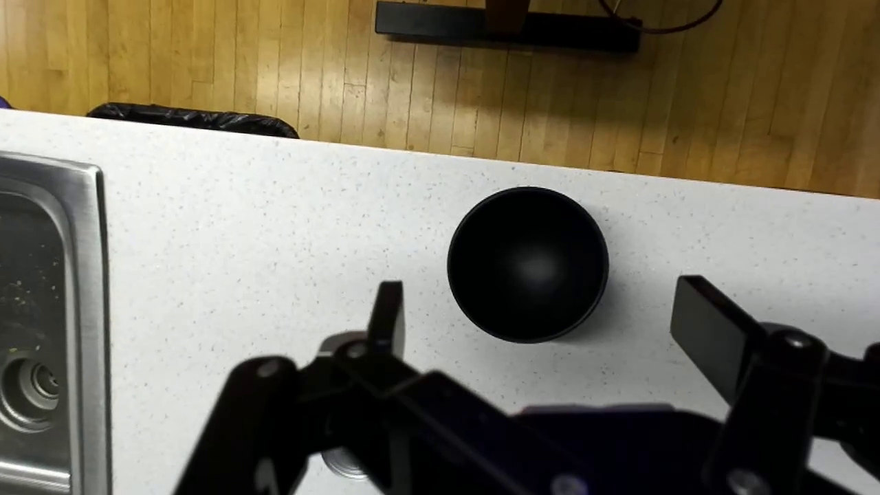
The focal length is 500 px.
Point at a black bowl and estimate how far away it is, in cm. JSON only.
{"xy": [529, 265], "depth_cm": 44.2}
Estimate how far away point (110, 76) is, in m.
1.355
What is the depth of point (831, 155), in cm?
117.8
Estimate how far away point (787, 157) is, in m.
1.192
